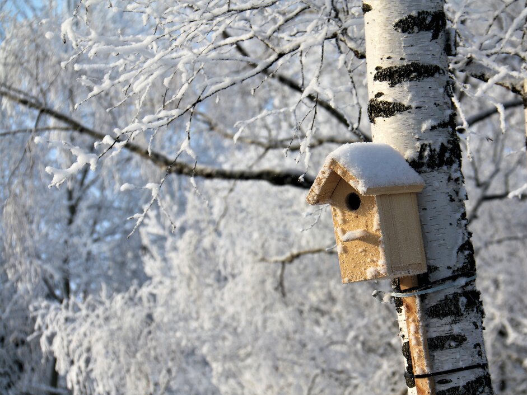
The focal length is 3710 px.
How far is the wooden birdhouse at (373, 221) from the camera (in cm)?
802.7
